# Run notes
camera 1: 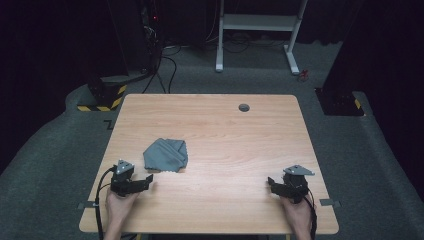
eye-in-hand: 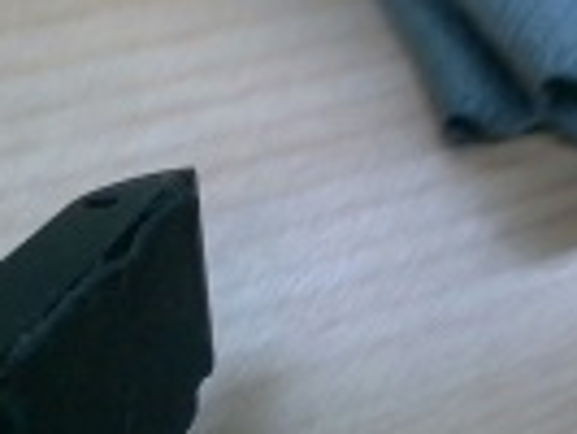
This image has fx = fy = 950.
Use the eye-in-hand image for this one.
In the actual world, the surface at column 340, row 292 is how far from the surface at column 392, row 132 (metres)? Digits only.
0.024
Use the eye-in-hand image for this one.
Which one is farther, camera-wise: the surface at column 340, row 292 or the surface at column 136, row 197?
surface at column 340, row 292
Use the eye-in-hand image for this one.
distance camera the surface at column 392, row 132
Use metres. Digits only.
0.126
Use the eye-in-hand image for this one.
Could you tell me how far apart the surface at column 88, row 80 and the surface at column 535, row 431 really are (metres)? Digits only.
0.076
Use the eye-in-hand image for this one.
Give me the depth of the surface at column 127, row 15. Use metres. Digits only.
0.140
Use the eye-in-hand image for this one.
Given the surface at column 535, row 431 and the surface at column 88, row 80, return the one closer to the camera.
surface at column 535, row 431
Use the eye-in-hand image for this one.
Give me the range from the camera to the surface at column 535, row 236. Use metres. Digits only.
0.117
